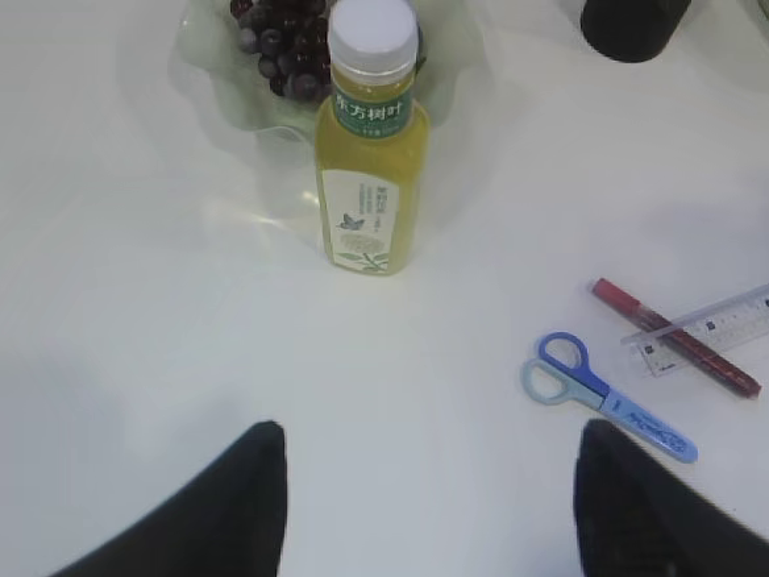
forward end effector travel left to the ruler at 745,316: 32.6 cm
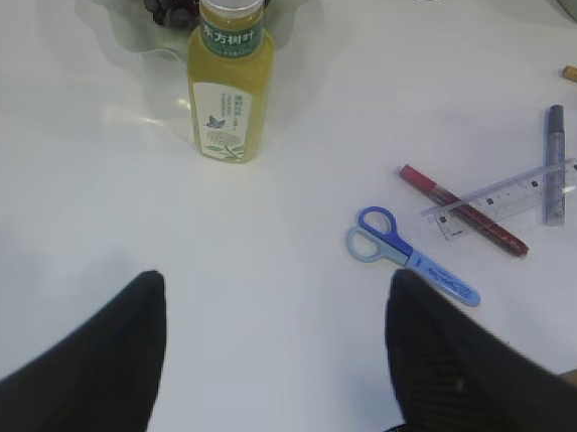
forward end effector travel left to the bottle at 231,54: 23.2 cm
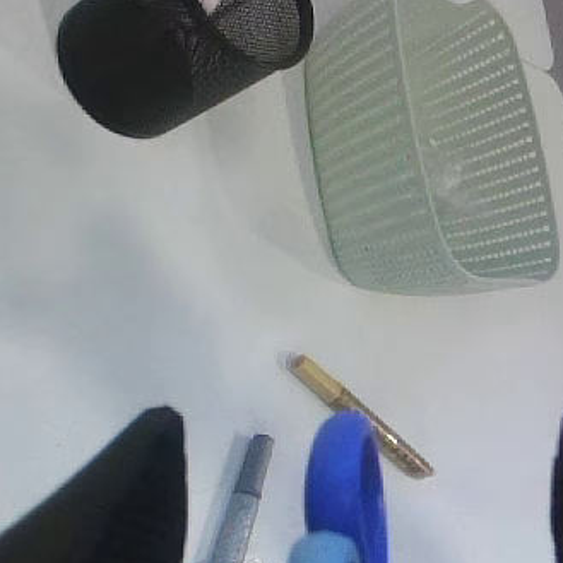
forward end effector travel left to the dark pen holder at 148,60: 29.5 cm
